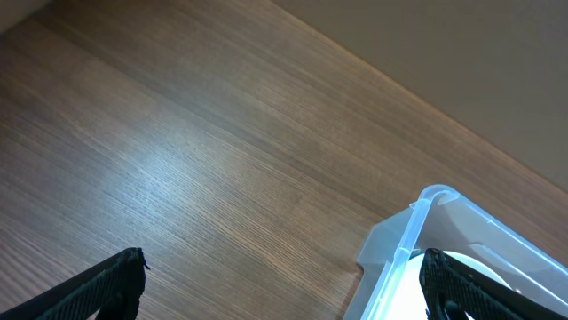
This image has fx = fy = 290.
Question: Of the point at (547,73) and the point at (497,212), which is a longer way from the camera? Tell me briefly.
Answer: The point at (497,212), by depth.

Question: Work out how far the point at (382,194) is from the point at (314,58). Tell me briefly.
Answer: About 0.249 m.

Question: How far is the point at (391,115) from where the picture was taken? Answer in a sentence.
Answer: It's roughly 0.479 m from the lens.

